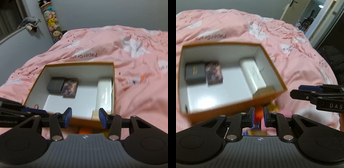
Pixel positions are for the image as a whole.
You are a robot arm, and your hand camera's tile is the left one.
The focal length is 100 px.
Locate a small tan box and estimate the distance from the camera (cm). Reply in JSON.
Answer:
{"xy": [95, 114], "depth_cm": 28.1}

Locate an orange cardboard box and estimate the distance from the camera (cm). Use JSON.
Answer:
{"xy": [79, 64], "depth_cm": 37.5}

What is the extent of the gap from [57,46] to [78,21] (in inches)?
55.18

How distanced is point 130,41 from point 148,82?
40.5 cm

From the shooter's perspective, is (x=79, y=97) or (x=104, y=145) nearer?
(x=104, y=145)

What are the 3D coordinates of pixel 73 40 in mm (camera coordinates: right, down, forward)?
(-97, -378, 794)

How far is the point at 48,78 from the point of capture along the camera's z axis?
17.51 inches

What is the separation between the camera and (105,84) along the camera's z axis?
383mm

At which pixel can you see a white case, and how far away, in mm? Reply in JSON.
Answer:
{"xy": [104, 94], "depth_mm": 355}

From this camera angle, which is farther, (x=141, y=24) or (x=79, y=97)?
(x=141, y=24)

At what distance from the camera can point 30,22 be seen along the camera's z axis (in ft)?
4.169

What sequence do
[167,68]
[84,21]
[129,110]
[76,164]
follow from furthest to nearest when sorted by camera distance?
[84,21], [167,68], [129,110], [76,164]

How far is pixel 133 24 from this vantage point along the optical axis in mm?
1454

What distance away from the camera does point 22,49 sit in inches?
52.51

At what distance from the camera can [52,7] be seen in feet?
4.880

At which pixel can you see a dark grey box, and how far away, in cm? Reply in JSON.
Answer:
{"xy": [55, 84], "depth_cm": 43.1}

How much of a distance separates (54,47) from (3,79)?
3.250 ft

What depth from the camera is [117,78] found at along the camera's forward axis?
414mm

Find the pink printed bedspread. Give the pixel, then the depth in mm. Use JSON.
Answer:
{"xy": [145, 90], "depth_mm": 255}

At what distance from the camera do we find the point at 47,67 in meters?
0.422

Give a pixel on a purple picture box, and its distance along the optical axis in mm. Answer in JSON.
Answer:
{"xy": [70, 88], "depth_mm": 415}

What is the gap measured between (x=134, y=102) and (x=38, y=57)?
0.737 meters

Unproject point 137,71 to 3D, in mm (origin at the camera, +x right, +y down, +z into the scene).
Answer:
(248, -61, 398)
